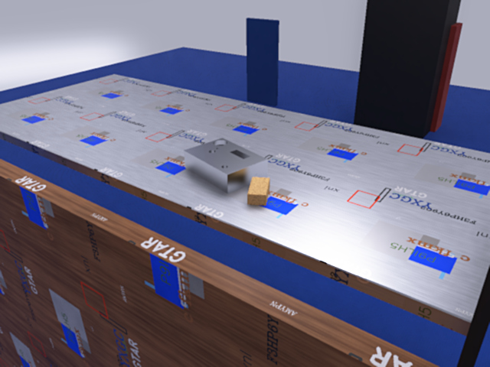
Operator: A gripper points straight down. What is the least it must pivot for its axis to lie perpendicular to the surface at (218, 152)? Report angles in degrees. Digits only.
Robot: 1
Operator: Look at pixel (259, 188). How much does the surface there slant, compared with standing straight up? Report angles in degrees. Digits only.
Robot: 90
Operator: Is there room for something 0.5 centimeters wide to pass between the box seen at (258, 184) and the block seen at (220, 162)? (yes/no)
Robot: yes
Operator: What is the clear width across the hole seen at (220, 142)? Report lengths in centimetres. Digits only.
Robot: 3.4
